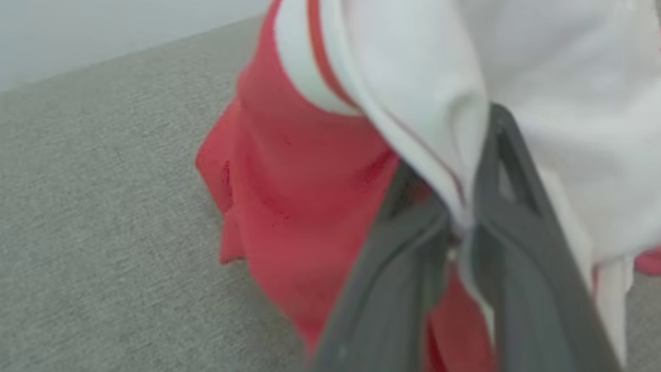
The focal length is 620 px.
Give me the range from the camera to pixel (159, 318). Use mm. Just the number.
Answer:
215
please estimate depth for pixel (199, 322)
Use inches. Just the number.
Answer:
8.4
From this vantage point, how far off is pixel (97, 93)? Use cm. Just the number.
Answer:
33.6
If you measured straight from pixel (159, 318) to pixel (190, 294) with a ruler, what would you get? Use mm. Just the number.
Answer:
11
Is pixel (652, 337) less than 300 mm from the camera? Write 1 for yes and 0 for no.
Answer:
1
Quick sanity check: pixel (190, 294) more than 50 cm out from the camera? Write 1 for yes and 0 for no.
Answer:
0
